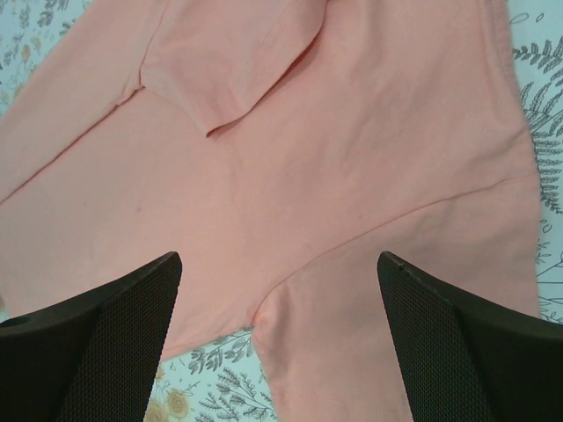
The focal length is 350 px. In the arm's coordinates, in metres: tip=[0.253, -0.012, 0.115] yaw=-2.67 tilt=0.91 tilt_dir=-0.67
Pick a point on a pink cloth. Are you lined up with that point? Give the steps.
Pink cloth: pixel (364, 120)
Spot straight below the gripper: (352, 233)
Offset right in the image ≈ 0.007 m
Offset up in the image ≈ 0.076 m
Image right, in the arm's axes = (cos(yaw), sin(yaw)) = (cos(-2.67), sin(-2.67)) = (-0.891, -0.454)
Image up, in the arm's axes = (-sin(yaw), cos(yaw)) = (0.454, -0.891)
Move = offset right · image right + offset up · image up = 0.007 · (-0.891, -0.454) + 0.076 · (0.454, -0.891) = (0.028, -0.071) m
New position = tip + move = (0.253, -0.012) + (0.028, -0.071) = (0.281, -0.083) m
Length of the move = √(0.028² + (-0.071)²) = 0.076 m
Lined up (within 0.02 m)? 0.076 ≥ 0.02, so no
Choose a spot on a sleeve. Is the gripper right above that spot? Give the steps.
Sleeve: pixel (89, 74)
Spot straight below the gripper: (352, 233)
Offset right in the image ≈ -0.285 m
Offset up in the image ≈ 0.152 m
Image right, in the arm's axes = (cos(yaw), sin(yaw)) = (cos(-2.67), sin(-2.67)) = (-0.891, -0.454)
Image up, in the arm's axes = (-sin(yaw), cos(yaw)) = (0.454, -0.891)
Move = offset right · image right + offset up · image up = -0.285 · (-0.891, -0.454) + 0.152 · (0.454, -0.891) = (0.323, -0.006) m
New position = tip + move = (0.253, -0.012) + (0.323, -0.006) = (0.576, -0.018) m
Length of the move = √(0.323² + (-0.006)²) = 0.323 m
Lined up (within 0.02 m)? 0.323 ≥ 0.02, so no
